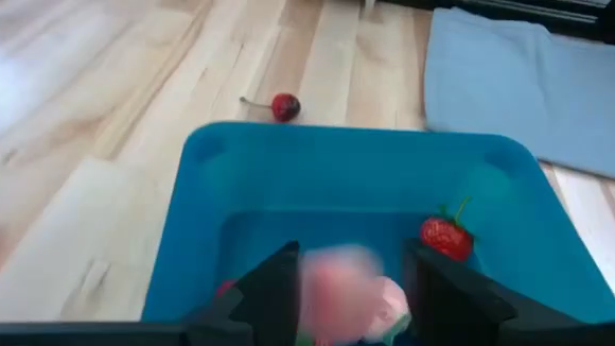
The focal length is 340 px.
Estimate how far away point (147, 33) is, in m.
0.336
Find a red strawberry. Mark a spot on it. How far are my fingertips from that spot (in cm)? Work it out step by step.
Where the fingertips would meet: pixel (350, 254), depth ~ 11.0 cm
Red strawberry: pixel (446, 236), depth ~ 19.8 cm
Ahead = object depth - fingertip depth = 19.8 - 11.0 = 8.8 cm
Right of the fingertips ~ 6.4 cm
Down from the fingertips ~ 0.5 cm
Straight-line distance = sqrt(ahead**2 + right**2 + down**2) = sqrt(8.8**2 + 6.4**2 + 0.5**2) = 10.9 cm
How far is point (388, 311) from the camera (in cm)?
16.6
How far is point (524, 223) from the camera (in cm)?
18.8
